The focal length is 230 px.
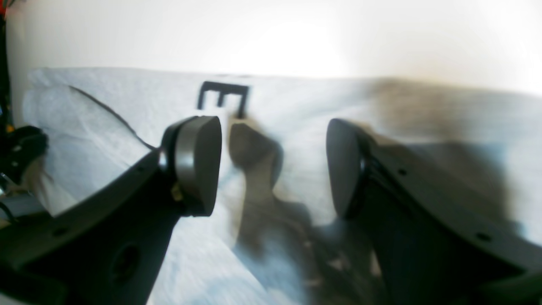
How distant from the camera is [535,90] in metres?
0.078

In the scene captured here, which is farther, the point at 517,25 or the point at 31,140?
the point at 31,140

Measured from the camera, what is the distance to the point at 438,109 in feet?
0.316

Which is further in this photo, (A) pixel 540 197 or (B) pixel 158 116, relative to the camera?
(B) pixel 158 116

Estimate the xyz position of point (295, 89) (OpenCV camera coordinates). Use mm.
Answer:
(14, -36, 132)

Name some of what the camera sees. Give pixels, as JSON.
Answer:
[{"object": "cloth", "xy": [296, 140]}]

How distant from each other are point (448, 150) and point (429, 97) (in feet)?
0.078

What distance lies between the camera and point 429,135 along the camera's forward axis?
10.0 cm

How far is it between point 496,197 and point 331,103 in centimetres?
7.9

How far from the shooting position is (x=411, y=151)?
10.4 cm

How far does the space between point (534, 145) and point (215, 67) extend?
0.551ft

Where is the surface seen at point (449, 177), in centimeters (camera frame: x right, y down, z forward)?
(7.5, 1.0, 9.7)

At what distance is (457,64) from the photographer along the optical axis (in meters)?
0.089

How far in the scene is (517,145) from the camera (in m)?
0.084

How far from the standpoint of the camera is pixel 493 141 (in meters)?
0.088

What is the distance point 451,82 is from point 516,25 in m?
0.025

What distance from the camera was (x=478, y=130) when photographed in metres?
0.090

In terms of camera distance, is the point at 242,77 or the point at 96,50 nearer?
the point at 242,77
